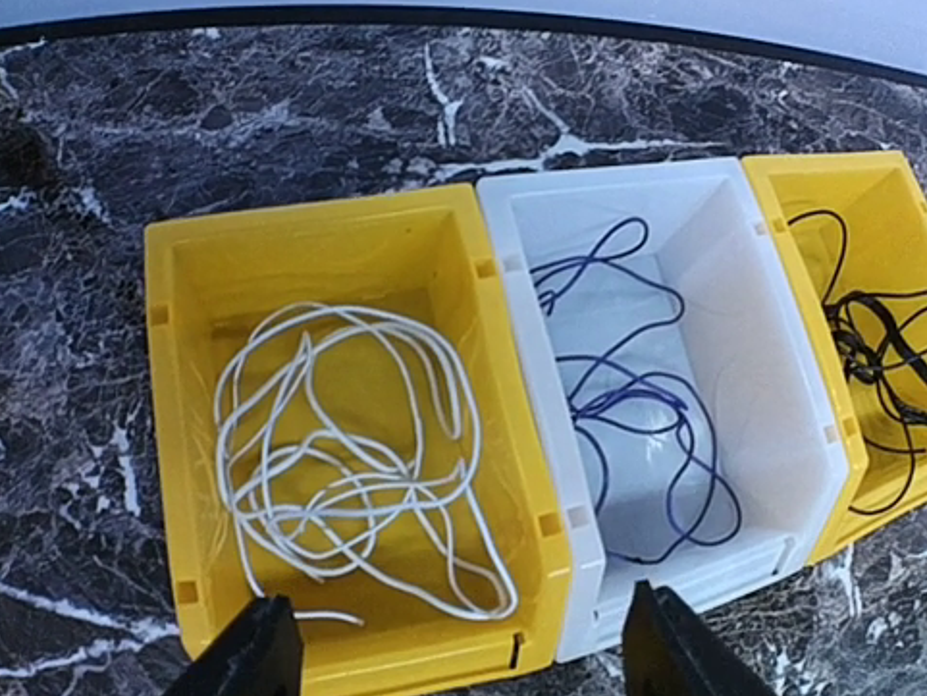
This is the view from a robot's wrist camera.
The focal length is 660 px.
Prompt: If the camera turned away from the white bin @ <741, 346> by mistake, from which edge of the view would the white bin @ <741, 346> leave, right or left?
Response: right

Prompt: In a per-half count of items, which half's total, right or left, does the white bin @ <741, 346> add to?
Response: right

